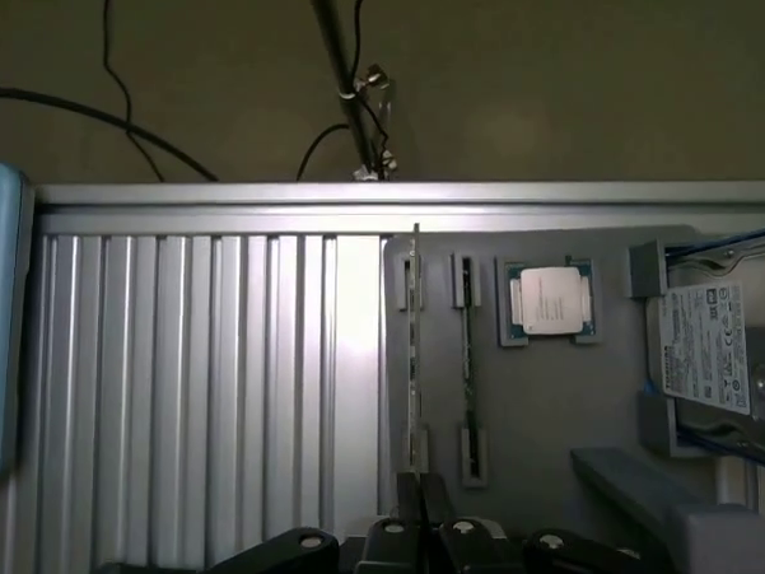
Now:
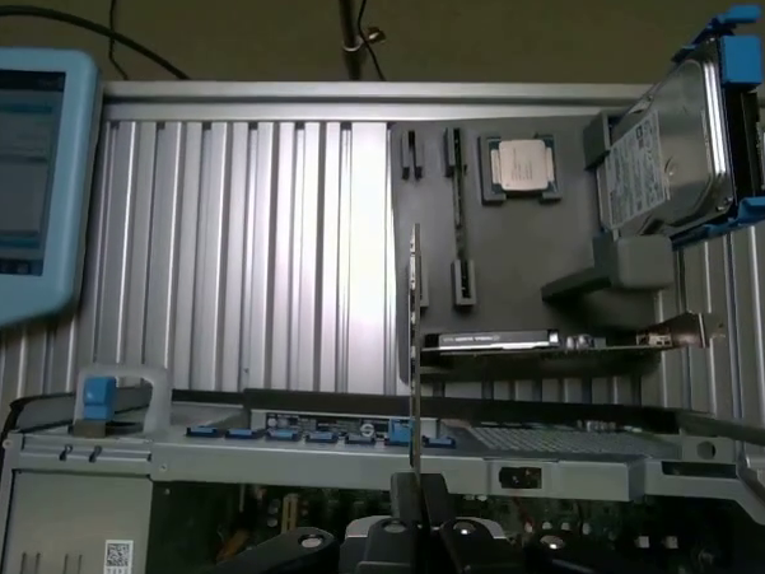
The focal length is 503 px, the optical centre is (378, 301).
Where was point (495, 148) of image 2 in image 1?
[516, 277]
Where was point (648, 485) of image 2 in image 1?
out of view
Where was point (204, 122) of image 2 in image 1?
[158, 236]
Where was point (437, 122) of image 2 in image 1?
[442, 239]
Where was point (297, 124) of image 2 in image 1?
[269, 237]
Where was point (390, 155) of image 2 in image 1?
[384, 279]
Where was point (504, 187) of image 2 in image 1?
[527, 330]
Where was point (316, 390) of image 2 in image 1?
hidden
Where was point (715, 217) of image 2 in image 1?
out of view
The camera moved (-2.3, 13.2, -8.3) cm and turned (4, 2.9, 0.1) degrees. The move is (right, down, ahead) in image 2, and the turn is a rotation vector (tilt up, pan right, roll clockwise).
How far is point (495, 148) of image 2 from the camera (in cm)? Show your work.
Same point in image 1: (516, 277)
Lens distortion: small
Corrected for the turn = (516, 277) rotated by (-4, -2.9, -0.1) degrees = (489, 312)
Shift in y = 312 - 148 = 164 px
Pixels from centre = 312 - 301 = 11 px
Depth = (focal length * move down - pixels from centre * move ahead) / shift = (503 * 13.2 - 11 * (-8.3)) / 164 = (6639.6 - (-91.3)) / 164 = 6730.9 / 164 = 41.0 cm
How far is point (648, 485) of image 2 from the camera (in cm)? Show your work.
Same point in image 1: out of view, so can't triangulate
Estimated depth ≈ 24.4 cm
